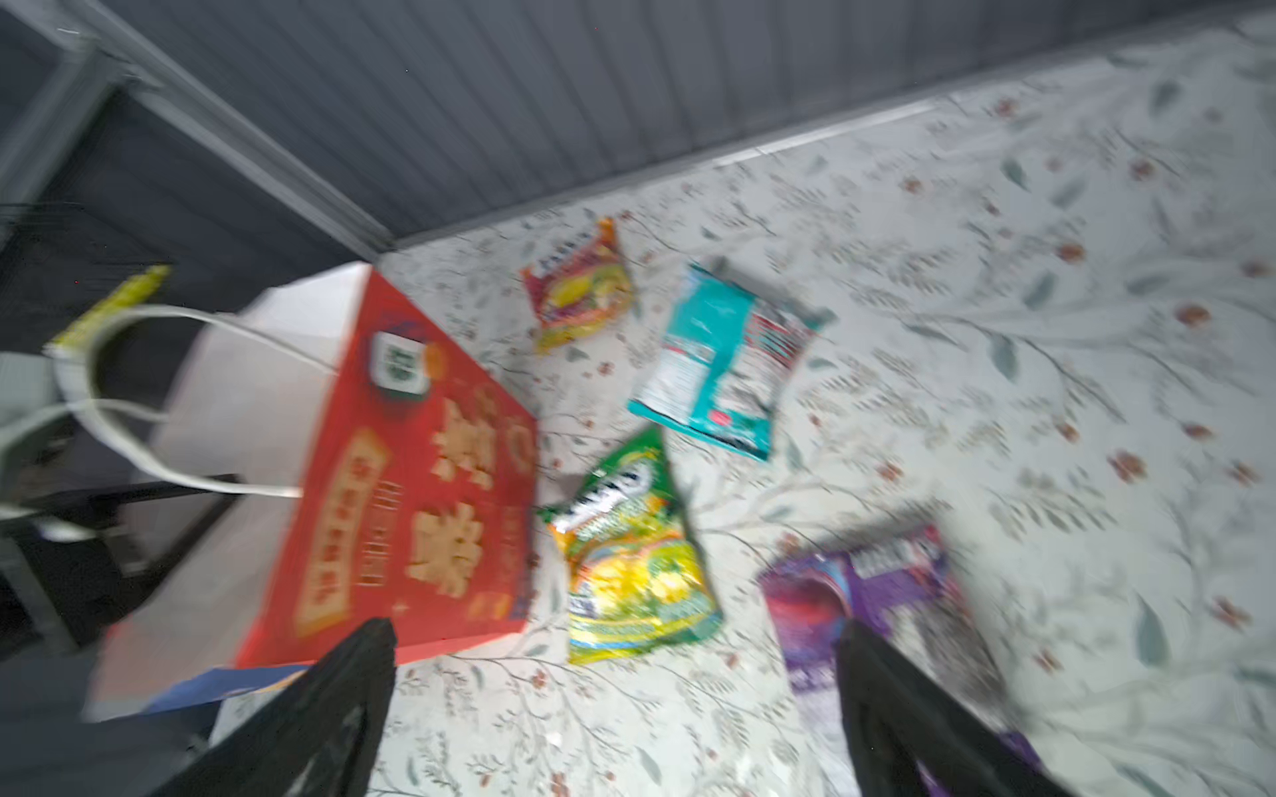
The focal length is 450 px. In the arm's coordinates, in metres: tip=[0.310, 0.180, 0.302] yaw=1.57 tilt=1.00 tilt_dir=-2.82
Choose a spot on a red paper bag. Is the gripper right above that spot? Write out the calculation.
Red paper bag: at (413, 483)
Going straight down, the gripper lands at: (791, 635)
Error right in the image ≈ -0.204 m
Error up in the image ≈ 0.082 m
Image right, in the arm's axes = (cos(yaw), sin(yaw)) = (cos(1.57), sin(1.57)) = (0.001, 1.000)
Image up, in the arm's axes = (-sin(yaw), cos(yaw)) = (-1.000, 0.001)
Move = error right · image right + error up · image up = -0.204 · (0.001, 1.000) + 0.082 · (-1.000, 0.001) = (-0.082, -0.204) m
Target = tip + move = (0.310, 0.180) + (-0.082, -0.204) = (0.228, -0.024) m
Length of the move = √((-0.082)² + (-0.204)²) = 0.220 m
Lined up (within 0.02 m)? 0.220 ≥ 0.02, so no
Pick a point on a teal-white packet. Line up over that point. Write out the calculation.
Teal-white packet: at (726, 358)
Going straight down, the gripper lands at: (791, 635)
Error right in the image ≈ -0.022 m
Error up in the image ≈ 0.204 m
Image right, in the arm's axes = (cos(yaw), sin(yaw)) = (cos(1.57), sin(1.57)) = (0.001, 1.000)
Image up, in the arm's axes = (-sin(yaw), cos(yaw)) = (-1.000, 0.001)
Move = error right · image right + error up · image up = -0.022 · (0.001, 1.000) + 0.204 · (-1.000, 0.001) = (-0.204, -0.022) m
Target = tip + move = (0.310, 0.180) + (-0.204, -0.022) = (0.106, 0.158) m
Length of the move = √((-0.204)² + (-0.022)²) = 0.205 m
Lined up to begin with (within 0.02 m)? 0.205 ≥ 0.02, so no
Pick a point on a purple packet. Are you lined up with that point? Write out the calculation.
Purple packet: at (862, 588)
Going straight down, the gripper lands at: (791, 635)
Error right in the image ≈ 0.050 m
Error up in the image ≈ 0.026 m
Image right, in the arm's axes = (cos(yaw), sin(yaw)) = (cos(1.57), sin(1.57)) = (0.001, 1.000)
Image up, in the arm's axes = (-sin(yaw), cos(yaw)) = (-1.000, 0.001)
Move = error right · image right + error up · image up = 0.050 · (0.001, 1.000) + 0.026 · (-1.000, 0.001) = (-0.026, 0.050) m
Target = tip + move = (0.310, 0.180) + (-0.026, 0.050) = (0.284, 0.230) m
Length of the move = √((-0.026)² + 0.050²) = 0.056 m
Lined up (within 0.02 m)? 0.056 ≥ 0.02, so no
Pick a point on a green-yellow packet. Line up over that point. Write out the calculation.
Green-yellow packet: at (633, 559)
Going straight down, the gripper lands at: (791, 635)
Error right in the image ≈ -0.118 m
Error up in the image ≈ 0.052 m
Image right, in the arm's axes = (cos(yaw), sin(yaw)) = (cos(1.57), sin(1.57)) = (0.001, 1.000)
Image up, in the arm's axes = (-sin(yaw), cos(yaw)) = (-1.000, 0.001)
Move = error right · image right + error up · image up = -0.118 · (0.001, 1.000) + 0.052 · (-1.000, 0.001) = (-0.052, -0.118) m
Target = tip + move = (0.310, 0.180) + (-0.052, -0.118) = (0.258, 0.062) m
Length of the move = √((-0.052)² + (-0.118)²) = 0.129 m
Lined up to begin with (within 0.02 m)? 0.129 ≥ 0.02, so no
